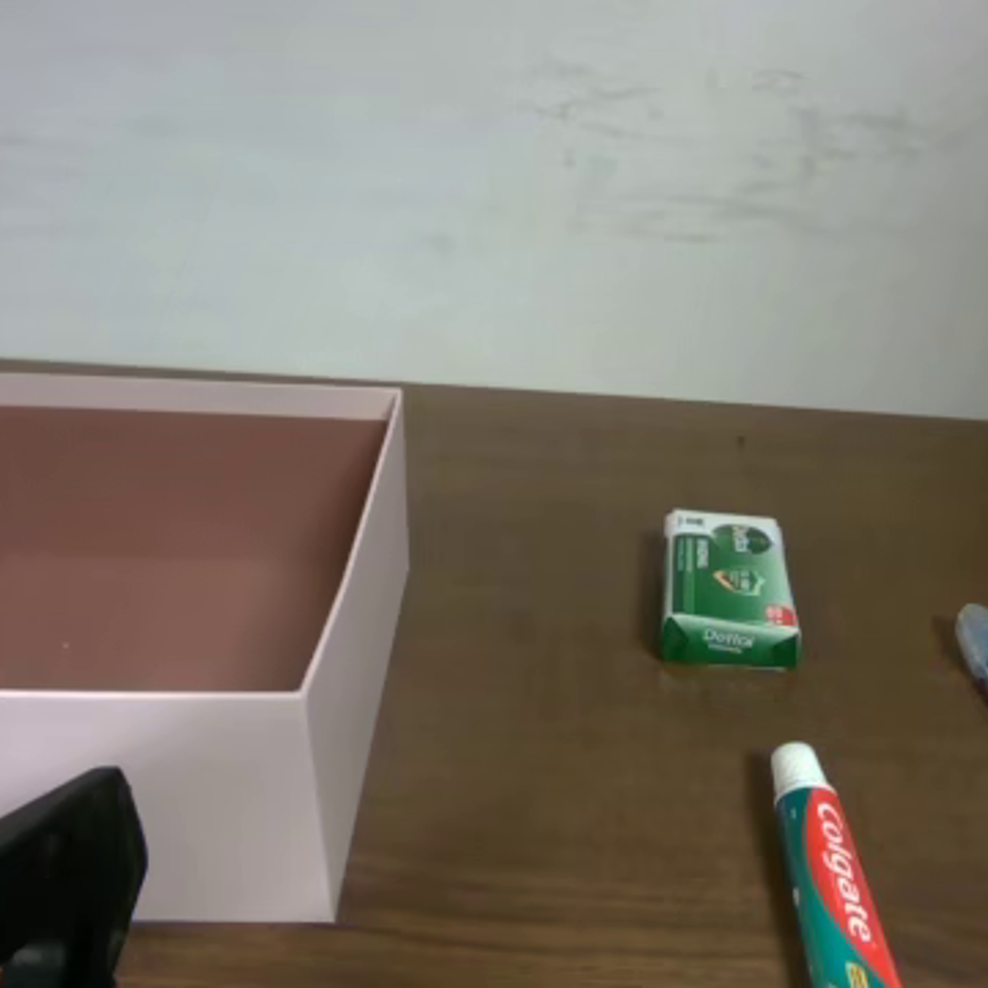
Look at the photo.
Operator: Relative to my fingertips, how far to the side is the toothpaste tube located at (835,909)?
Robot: Right by 77 mm
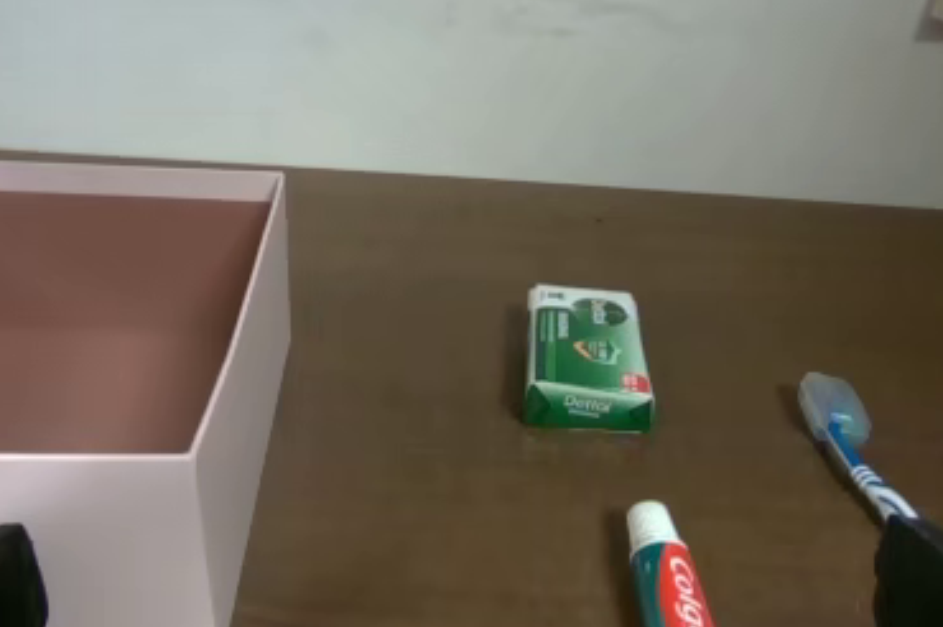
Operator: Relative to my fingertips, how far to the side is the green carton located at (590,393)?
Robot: Right by 65 mm
